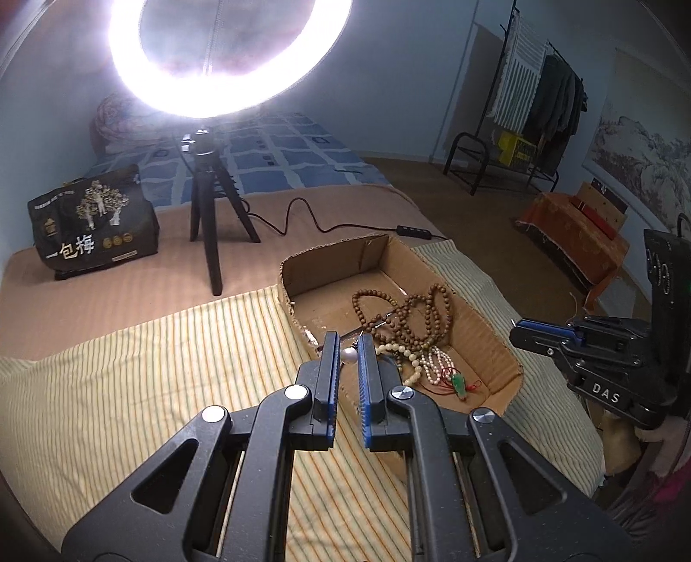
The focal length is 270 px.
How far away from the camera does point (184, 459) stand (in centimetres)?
4.7

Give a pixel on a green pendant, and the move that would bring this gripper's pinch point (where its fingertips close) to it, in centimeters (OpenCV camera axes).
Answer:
[458, 384], offset (12.8, 9.1, 13.4)

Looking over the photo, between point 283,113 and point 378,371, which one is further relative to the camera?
point 283,113

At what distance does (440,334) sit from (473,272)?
18.4 cm

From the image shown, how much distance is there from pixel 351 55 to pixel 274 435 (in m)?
1.786

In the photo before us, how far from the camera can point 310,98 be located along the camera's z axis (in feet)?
4.428

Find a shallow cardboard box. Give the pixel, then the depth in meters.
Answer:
[483, 328], 0.276 meters

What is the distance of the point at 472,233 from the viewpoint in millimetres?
1268

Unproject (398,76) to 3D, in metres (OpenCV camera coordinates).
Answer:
(0.357, -1.324, 1.417)

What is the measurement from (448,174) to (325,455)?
212.2 centimetres

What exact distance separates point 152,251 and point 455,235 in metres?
1.226

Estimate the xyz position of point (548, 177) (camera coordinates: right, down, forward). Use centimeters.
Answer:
(217.7, -103.5, 211.8)

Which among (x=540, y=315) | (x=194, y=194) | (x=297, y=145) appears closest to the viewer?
(x=194, y=194)

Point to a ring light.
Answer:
(228, 56)

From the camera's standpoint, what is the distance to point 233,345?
0.270 m

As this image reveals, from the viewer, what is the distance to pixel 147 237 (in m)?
0.321

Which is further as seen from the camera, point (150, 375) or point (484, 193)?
point (484, 193)

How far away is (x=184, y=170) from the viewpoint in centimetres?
58.7

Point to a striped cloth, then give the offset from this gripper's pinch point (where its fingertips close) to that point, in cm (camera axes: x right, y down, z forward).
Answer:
(151, 368), offset (-21.3, 6.9, 9.1)

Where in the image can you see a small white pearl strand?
[439, 368]

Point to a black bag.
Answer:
[93,225]

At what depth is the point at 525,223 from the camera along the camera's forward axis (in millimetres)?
1375

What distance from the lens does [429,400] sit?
75 millimetres
